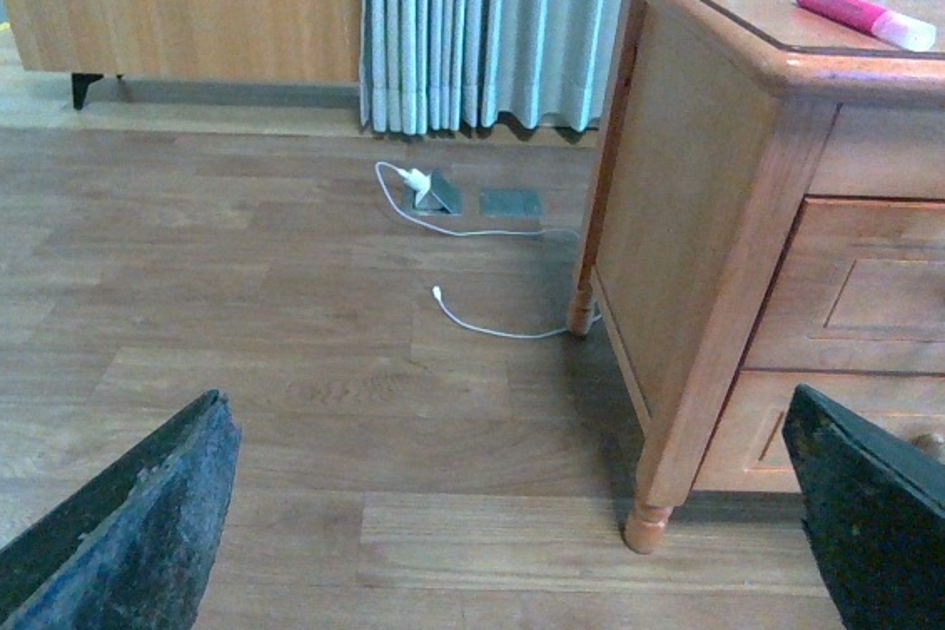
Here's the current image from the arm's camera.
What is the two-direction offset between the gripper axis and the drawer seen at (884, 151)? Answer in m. The gripper should go 0.273 m to the right and 0.065 m down.
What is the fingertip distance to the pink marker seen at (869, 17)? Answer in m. 0.446 m from the fingertips.
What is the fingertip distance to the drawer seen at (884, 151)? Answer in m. 0.429 m from the fingertips.
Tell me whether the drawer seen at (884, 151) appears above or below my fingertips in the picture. In the picture, the drawer seen at (884, 151) is above the fingertips.
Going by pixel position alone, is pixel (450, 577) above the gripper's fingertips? No.
